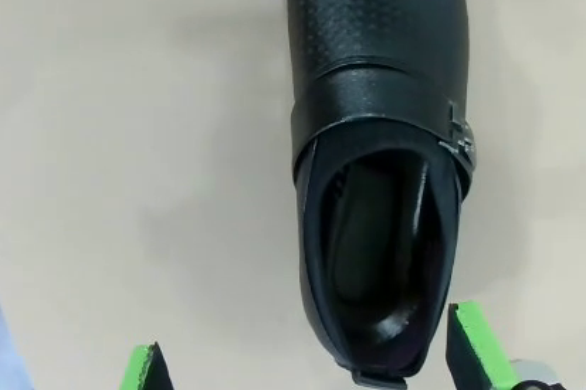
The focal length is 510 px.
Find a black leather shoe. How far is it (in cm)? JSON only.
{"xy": [378, 20], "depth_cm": 19.4}
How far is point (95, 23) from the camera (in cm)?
25.9
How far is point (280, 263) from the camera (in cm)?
30.4
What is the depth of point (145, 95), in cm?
27.3
